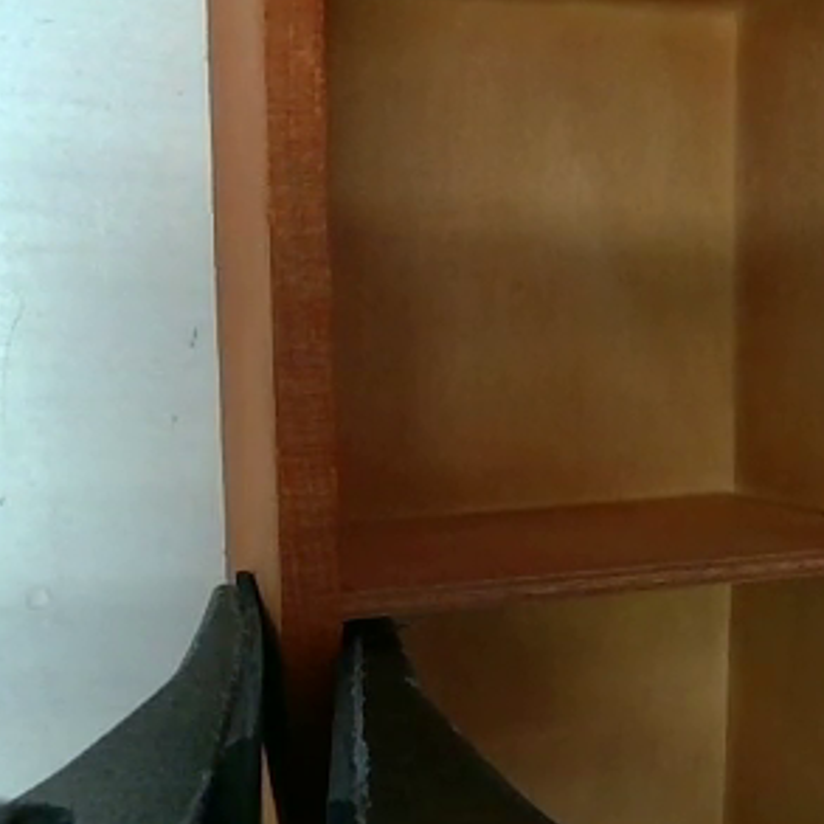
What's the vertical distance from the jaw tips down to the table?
24mm
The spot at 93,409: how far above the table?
0mm
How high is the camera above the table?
166mm
